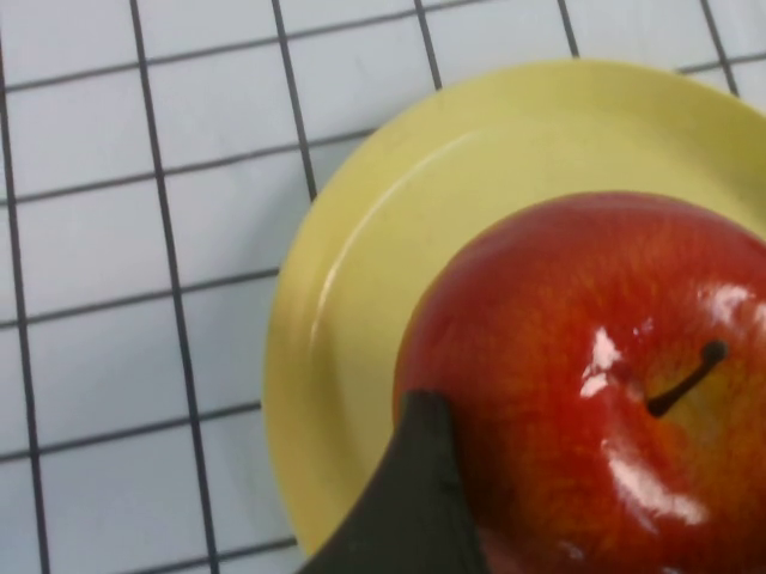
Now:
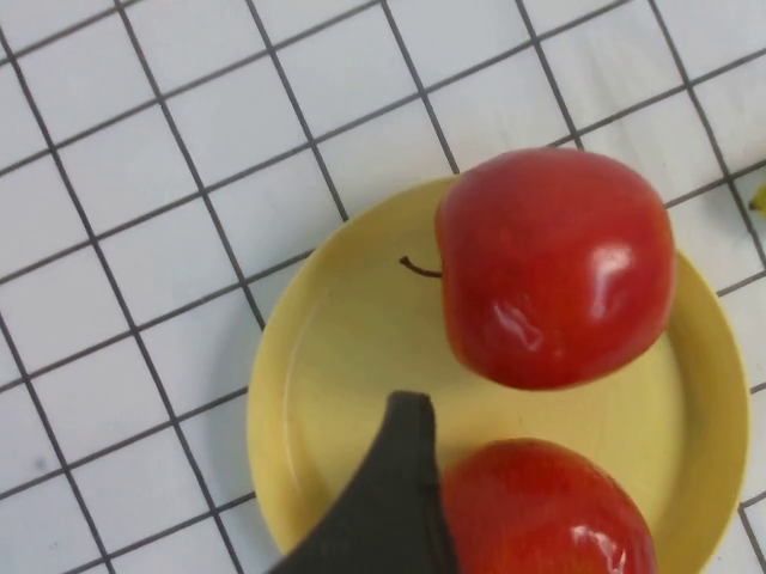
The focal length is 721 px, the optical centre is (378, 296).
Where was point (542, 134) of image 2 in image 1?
[687, 56]
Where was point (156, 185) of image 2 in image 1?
[231, 22]
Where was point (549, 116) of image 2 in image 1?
[699, 38]
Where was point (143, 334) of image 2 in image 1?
[168, 180]
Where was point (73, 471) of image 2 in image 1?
[33, 326]
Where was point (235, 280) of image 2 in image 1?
[294, 140]
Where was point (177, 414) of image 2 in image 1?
[183, 282]
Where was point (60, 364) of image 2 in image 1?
[59, 194]
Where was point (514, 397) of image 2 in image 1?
hidden
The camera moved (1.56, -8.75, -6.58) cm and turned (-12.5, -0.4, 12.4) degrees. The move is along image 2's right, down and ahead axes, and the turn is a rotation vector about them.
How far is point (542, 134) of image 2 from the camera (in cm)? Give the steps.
In image 1: (687, 56)
Lens distortion: small
Corrected for the turn = (687, 56) rotated by (12.5, 0.4, -12.4) degrees = (645, -208)
Shift in y = -208 - 134 = -342 px
Pixels from centre = -208 - 296 = -504 px
Depth = (focal length · move down - pixels from centre · move ahead) / shift = (721 · (-8.75) - (-504) · (-6.58)) / (-342) = (-6308.75 - 3316.32) / (-342) = -9625.07 / (-342) = 28.1 cm
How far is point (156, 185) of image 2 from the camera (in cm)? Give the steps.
In image 1: (231, 22)
Lens distortion: small
Corrected for the turn = (231, 22) rotated by (12.5, 0.4, -12.4) degrees = (140, -132)
Shift in y = -132 - 185 = -317 px
Pixels from centre = -132 - 296 = -428 px
Depth = (focal length · move down - pixels from centre · move ahead) / shift = (721 · (-8.75) - (-428) · (-6.58)) / (-317) = (-6308.75 - 2816.24) / (-317) = -9124.99 / (-317) = 28.8 cm
